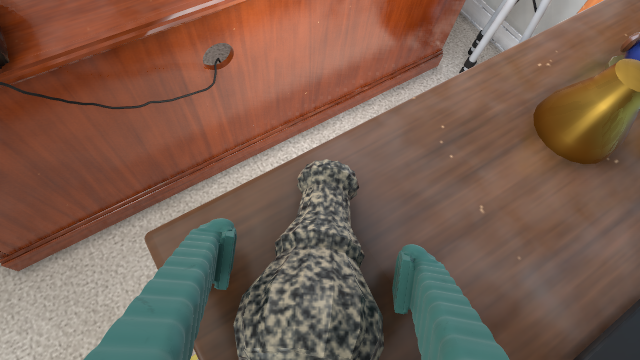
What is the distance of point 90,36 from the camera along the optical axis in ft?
2.631

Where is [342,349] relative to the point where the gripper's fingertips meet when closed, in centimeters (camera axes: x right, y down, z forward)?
(1.7, 3.2, -8.0)

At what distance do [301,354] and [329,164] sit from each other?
153mm

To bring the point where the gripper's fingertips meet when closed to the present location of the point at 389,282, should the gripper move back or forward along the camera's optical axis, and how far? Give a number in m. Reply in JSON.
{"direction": "forward", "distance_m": 0.031}

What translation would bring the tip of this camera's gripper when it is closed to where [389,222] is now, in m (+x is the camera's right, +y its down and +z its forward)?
(0.069, -0.025, 0.055)

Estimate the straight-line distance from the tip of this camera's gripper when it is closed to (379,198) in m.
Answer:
0.101

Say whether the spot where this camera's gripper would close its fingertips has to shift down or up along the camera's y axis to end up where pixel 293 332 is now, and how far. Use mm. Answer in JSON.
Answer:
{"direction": "down", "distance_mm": 21}

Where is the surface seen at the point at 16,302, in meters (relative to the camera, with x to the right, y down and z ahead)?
(-1.014, 0.409, 1.260)

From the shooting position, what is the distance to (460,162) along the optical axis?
38.5cm

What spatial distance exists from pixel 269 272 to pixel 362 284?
0.063 m

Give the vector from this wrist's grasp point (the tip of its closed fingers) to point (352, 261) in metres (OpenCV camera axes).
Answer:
(0.027, -0.007, -0.026)

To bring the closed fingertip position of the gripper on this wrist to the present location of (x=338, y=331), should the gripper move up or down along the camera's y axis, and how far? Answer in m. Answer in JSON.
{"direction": "down", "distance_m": 0.022}

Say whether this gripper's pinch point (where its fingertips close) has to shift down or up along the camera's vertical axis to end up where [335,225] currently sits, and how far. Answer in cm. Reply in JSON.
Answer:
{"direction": "up", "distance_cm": 3.1}

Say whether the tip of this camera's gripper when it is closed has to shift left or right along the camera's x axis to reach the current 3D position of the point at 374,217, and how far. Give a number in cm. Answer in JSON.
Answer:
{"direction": "right", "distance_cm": 5.5}

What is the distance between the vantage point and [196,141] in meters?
1.294

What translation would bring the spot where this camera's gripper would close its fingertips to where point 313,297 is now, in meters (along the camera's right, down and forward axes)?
(0.000, 0.005, -0.072)

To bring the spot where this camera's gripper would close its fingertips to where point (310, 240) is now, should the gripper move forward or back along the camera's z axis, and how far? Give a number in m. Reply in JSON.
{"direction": "back", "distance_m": 0.031}

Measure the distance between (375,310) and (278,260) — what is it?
0.073m

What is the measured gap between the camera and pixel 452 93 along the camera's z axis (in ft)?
1.393

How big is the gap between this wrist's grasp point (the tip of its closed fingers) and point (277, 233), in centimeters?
5.7
